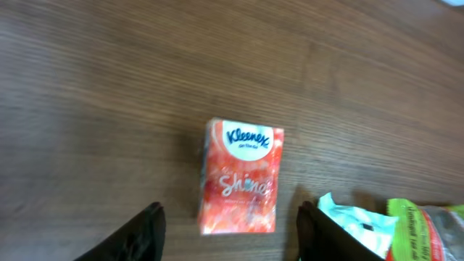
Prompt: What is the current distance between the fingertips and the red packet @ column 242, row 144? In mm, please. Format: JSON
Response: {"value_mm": 61}

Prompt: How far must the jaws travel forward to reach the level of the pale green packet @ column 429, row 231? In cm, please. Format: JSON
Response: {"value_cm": 7.4}

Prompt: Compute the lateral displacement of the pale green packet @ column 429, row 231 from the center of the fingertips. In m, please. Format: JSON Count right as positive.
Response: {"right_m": 0.174}

